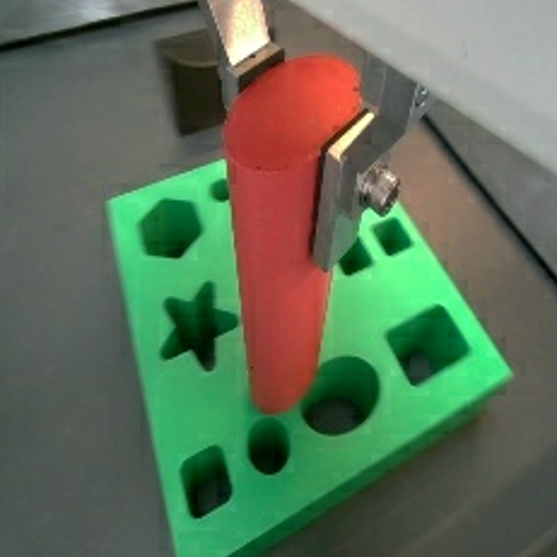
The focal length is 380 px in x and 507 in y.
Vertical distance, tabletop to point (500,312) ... 0 mm
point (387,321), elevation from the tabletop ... 49 mm
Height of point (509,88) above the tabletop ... 239 mm
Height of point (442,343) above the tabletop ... 26 mm
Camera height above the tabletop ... 275 mm
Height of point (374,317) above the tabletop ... 49 mm
